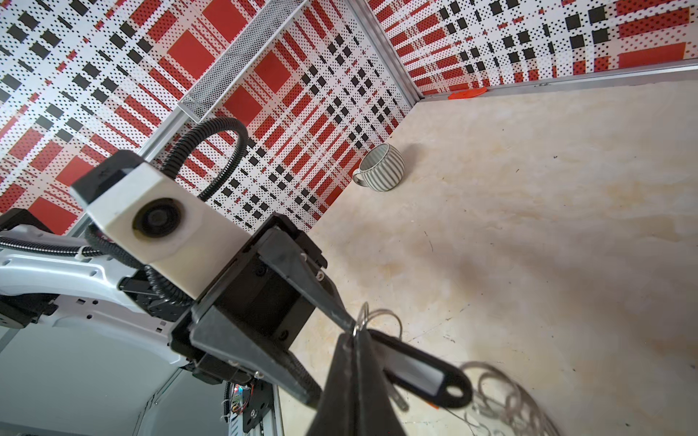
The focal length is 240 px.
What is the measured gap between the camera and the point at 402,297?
38.7 cm

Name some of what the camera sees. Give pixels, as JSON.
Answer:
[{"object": "keys", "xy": [422, 371]}]

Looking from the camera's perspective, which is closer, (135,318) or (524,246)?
(524,246)

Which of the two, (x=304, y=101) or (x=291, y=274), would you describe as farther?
(x=304, y=101)

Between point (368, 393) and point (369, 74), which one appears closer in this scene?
point (368, 393)

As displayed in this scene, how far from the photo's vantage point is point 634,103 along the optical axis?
1.064ft

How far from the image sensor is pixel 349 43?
2.293 feet

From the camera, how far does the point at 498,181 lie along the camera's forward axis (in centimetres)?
39.3

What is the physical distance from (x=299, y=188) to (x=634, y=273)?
0.702m

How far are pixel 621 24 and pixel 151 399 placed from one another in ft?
4.651

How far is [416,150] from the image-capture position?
1.983 ft

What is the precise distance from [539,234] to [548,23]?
1.198ft

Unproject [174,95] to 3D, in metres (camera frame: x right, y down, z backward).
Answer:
(-0.426, -0.263, -0.580)

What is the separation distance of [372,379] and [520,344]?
26.8cm

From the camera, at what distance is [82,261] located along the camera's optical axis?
0.257 meters

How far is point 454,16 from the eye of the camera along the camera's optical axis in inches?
20.61

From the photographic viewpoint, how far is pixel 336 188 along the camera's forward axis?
0.816 m

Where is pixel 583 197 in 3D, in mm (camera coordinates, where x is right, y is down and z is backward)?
(281, -17, -298)
